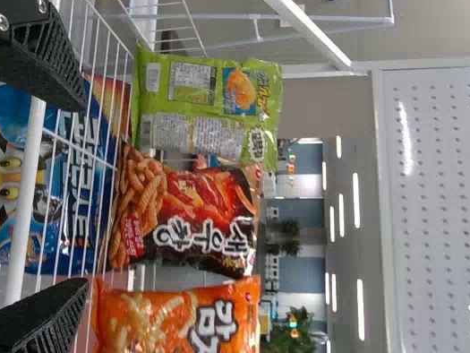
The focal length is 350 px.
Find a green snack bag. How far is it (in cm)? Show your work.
Position in the image: (209, 106)
Endpoints: (133, 99), (278, 117)
Size in pixels = √((278 − 133)² + (117 − 99)²) = 146 px
Actual size ≈ 21.3 cm
Distance from the camera = focal length × actual size ÷ size in pixels = 350 × 21.3 ÷ 146 = 51.1 cm
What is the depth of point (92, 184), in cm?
46.4
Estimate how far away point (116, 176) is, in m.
0.466
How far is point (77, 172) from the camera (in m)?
0.456
